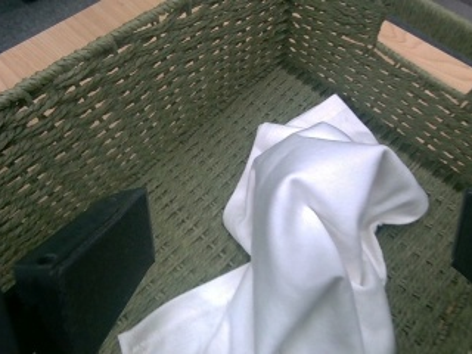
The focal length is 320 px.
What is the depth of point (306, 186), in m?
0.170
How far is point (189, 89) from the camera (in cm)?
24.8
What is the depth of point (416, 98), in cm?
25.3
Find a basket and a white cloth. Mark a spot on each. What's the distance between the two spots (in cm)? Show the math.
Basket: pixel (140, 114), depth: about 22.4 cm
White cloth: pixel (328, 186), depth: about 17.2 cm
Offset in the image plane: about 13.2 cm
Depth offset = 22.4 - 17.2 = 5.2 cm
Distance = sqrt(offset in the image plane^2 + depth offset^2) = sqrt(13.2^2 + 5.2^2) = 14.2 cm
